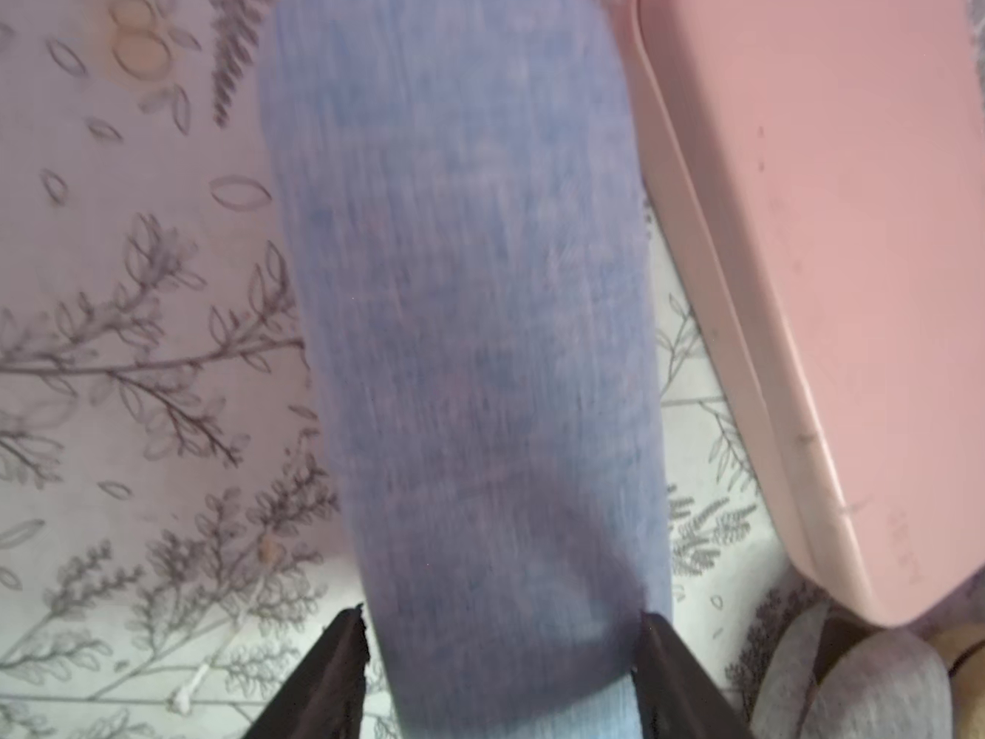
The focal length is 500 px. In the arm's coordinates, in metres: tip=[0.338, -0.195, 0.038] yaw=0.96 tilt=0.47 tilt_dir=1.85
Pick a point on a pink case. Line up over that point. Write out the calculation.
Pink case: at (793, 24)
Where the gripper would land: (515, 628)
Offset right in the image ≈ 0.054 m
Offset up in the image ≈ 0.107 m
Image right, in the arm's axes = (cos(yaw), sin(yaw)) = (cos(0.96), sin(0.96)) = (0.574, 0.819)
Image up, in the arm's axes = (-sin(yaw), cos(yaw)) = (-0.819, 0.574)
Move = offset right × image right + offset up × image up = 0.054 × (0.574, 0.819) + 0.107 × (-0.819, 0.574) = (-0.057, 0.106) m
New position = tip + move = (0.338, -0.195) + (-0.057, 0.106) = (0.281, -0.089) m
Length of the move = √((-0.057)² + 0.106²) = 0.120 m
Lined up before the move (within 0.02 m)? 0.120 ≥ 0.02, so no
